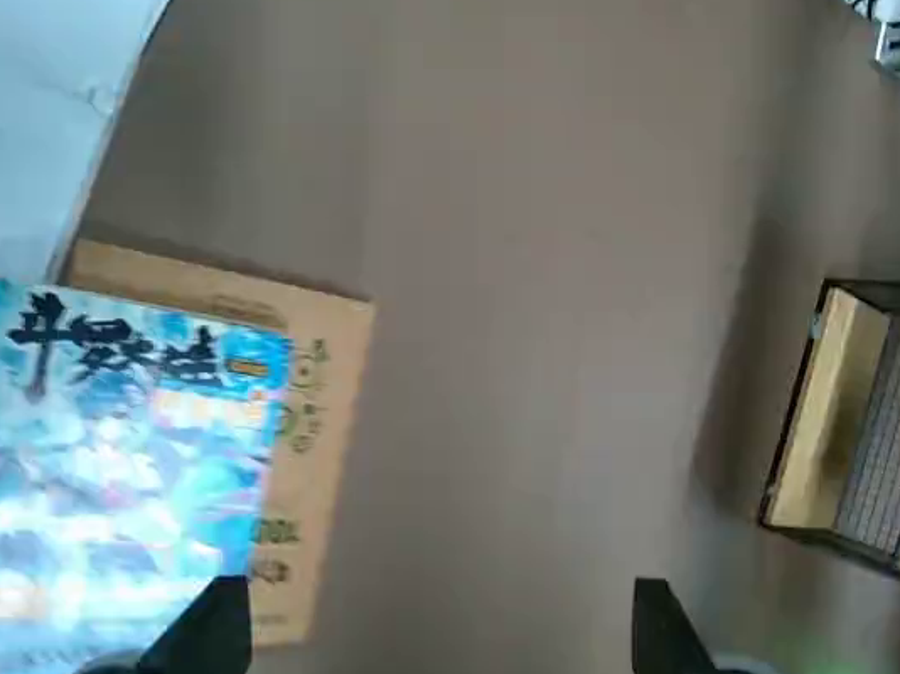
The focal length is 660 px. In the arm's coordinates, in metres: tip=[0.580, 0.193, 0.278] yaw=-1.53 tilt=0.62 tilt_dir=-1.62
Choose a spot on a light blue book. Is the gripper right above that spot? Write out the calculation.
Light blue book: at (112, 467)
Going straight down, the gripper lands at: (211, 403)
Gap right in the image ≈ -0.050 m
Gap up in the image ≈ -0.029 m
Image right, in the arm's axes = (cos(yaw), sin(yaw)) = (cos(-1.53), sin(-1.53)) = (0.041, -0.999)
Image up, in the arm's axes = (-sin(yaw), cos(yaw)) = (0.999, 0.041)
Move = gap right × image right + gap up × image up = -0.050 × (0.041, -0.999) + (-0.029) × (0.999, 0.041) = (-0.031, 0.049) m
New position = tip + move = (0.580, 0.193) + (-0.031, 0.049) = (0.549, 0.242) m
Length of the move = √((-0.031)² + 0.049²) = 0.058 m
Lined up (within 0.02 m)? 0.058 ≥ 0.02, so no
